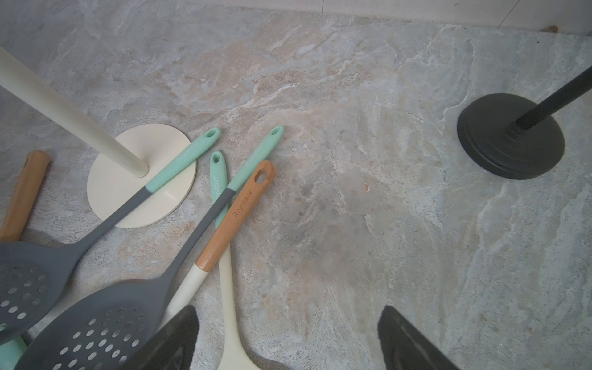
side offset from the jaws to the wooden handle at (x=253, y=189) (mm):
37 to the left
the wooden handle at (x=253, y=189) along-axis distance ahead of gripper (mm):
141
